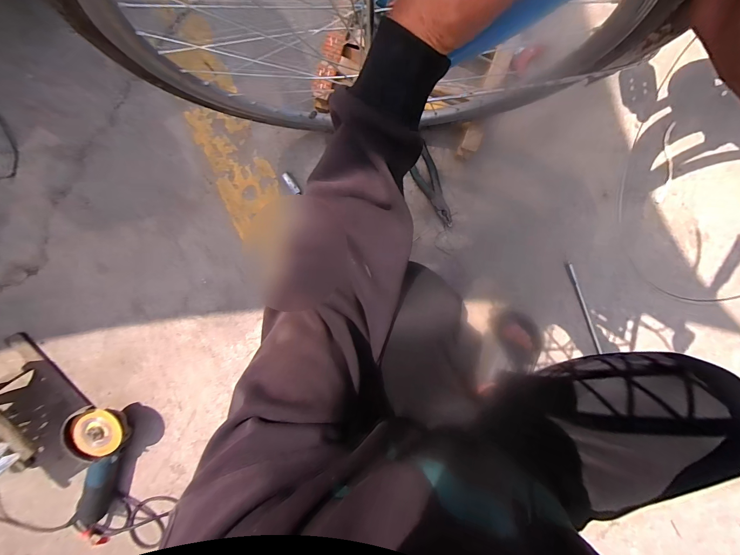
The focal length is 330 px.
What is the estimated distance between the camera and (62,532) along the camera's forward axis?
796 mm

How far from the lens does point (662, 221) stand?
70.7cm

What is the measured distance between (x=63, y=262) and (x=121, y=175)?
25.8cm

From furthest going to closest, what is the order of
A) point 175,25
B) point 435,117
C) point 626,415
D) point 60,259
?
point 60,259, point 175,25, point 435,117, point 626,415

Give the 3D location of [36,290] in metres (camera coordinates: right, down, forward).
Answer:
(-0.689, 0.026, 0.682)

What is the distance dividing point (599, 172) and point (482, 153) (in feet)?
0.801

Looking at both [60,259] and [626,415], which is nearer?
[626,415]

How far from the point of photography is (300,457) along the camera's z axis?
0.749 ft

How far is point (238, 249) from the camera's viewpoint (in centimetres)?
74.5

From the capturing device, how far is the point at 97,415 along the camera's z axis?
68.3cm

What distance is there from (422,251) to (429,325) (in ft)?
1.166

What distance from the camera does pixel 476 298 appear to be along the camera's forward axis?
2.409ft

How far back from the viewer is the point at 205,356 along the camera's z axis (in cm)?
75.6

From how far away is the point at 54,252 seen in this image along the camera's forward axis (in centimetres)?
73.7

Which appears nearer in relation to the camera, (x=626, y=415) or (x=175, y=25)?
(x=626, y=415)

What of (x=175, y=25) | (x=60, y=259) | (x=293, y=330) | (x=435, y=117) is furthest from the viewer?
(x=60, y=259)

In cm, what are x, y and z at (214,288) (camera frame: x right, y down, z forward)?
(-34.9, 2.5, 73.8)

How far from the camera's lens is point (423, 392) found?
16.18 inches

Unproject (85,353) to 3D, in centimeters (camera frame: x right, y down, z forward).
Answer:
(-64.7, 17.4, 75.1)

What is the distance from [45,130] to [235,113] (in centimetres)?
46.6

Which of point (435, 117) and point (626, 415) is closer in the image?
point (626, 415)

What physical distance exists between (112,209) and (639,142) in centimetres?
108.7

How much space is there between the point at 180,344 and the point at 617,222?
39.05 inches
